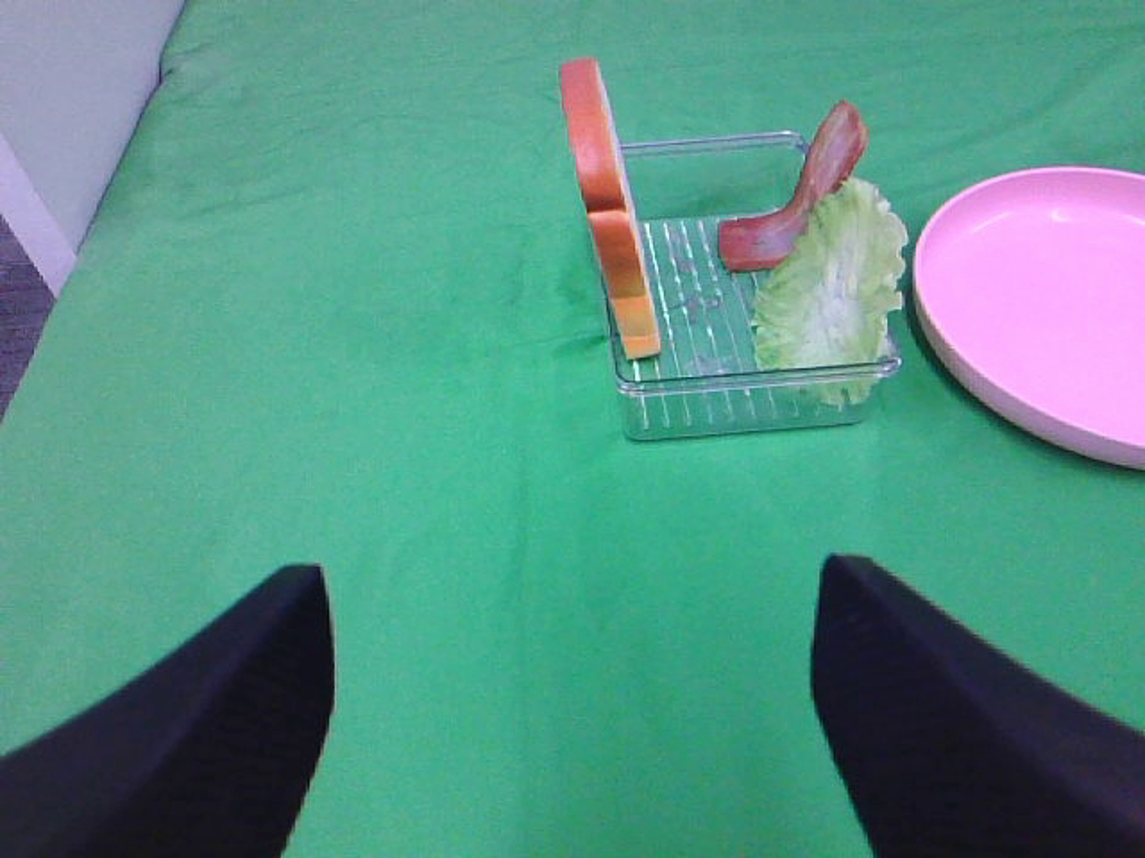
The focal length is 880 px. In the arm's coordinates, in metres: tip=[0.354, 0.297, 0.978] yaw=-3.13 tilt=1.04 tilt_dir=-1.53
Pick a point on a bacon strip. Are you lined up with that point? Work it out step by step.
Bacon strip: pixel (754, 242)
Spot straight below the gripper: below the picture
Gap right in the picture ≈ 0.107 m
Gap up in the picture ≈ 0.352 m
Picture right, in the arm's axes = (cos(yaw), sin(yaw)) = (cos(-3.13), sin(-3.13)) = (-1.000, -0.012)
Picture up, in the arm's axes = (-sin(yaw), cos(yaw)) = (0.012, -1.000)
Move = gap right × picture right + gap up × picture up = 0.107 × (-1.000, -0.012) + 0.352 × (0.012, -1.000) = (-0.103, -0.353) m
New position = tip + move = (0.354, 0.297) + (-0.103, -0.353) = (0.251, -0.056) m
Length of the move = √((-0.103)² + (-0.353)²) = 0.368 m
Lined up (within 0.02 m)? 0.368 ≥ 0.02, so no
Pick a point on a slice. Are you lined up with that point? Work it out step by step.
Slice: pixel (594, 142)
Spot straight below the gripper: below the picture
Gap right in the picture ≈ 0.009 m
Gap up in the picture ≈ 0.248 m
Picture right, in the arm's axes = (cos(yaw), sin(yaw)) = (cos(-3.13), sin(-3.13)) = (-1.000, -0.012)
Picture up, in the arm's axes = (-sin(yaw), cos(yaw)) = (0.012, -1.000)
Move = gap right × picture right + gap up × picture up = 0.009 × (-1.000, -0.012) + 0.248 × (0.012, -1.000) = (-0.006, -0.248) m
New position = tip + move = (0.354, 0.297) + (-0.006, -0.248) = (0.348, 0.049) m
Length of the move = √((-0.006)² + (-0.248)²) = 0.248 m
Lined up (within 0.02 m)? 0.248 ≥ 0.02, so no
